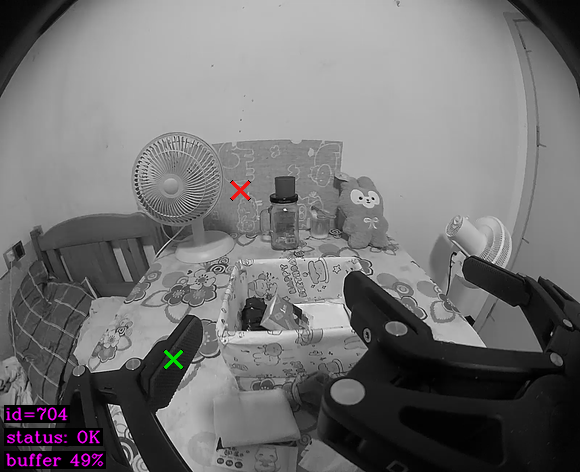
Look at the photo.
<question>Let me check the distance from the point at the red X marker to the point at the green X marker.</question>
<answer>62.6cm</answer>
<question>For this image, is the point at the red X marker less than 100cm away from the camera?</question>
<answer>Yes</answer>
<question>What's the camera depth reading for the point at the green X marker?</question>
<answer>7.8cm</answer>
